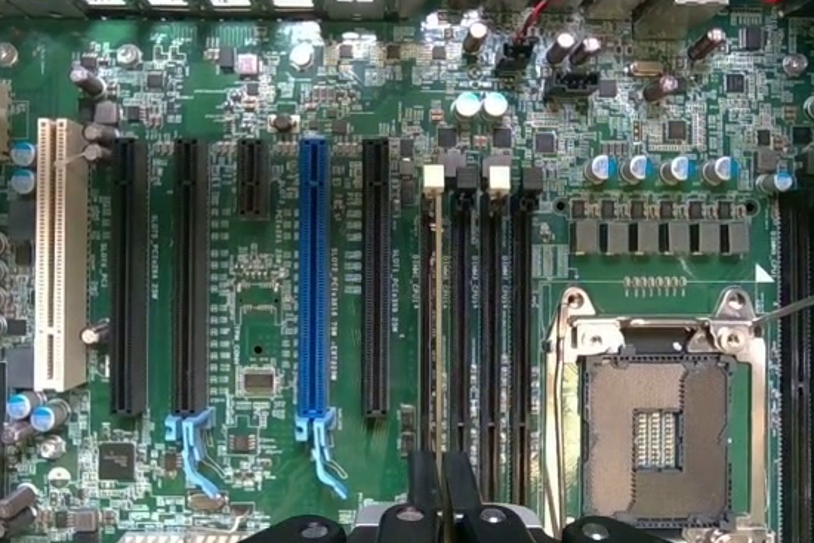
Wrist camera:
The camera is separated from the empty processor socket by 19.8 cm.
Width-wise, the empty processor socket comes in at 5.0 cm.
